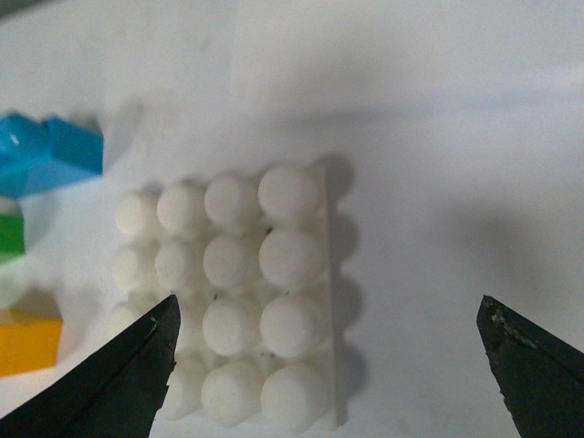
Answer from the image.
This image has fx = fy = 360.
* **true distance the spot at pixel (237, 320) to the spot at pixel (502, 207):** 11.6 cm
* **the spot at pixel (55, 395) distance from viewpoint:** 6.4 cm
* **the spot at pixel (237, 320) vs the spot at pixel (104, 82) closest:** the spot at pixel (237, 320)
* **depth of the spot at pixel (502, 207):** 14.2 cm
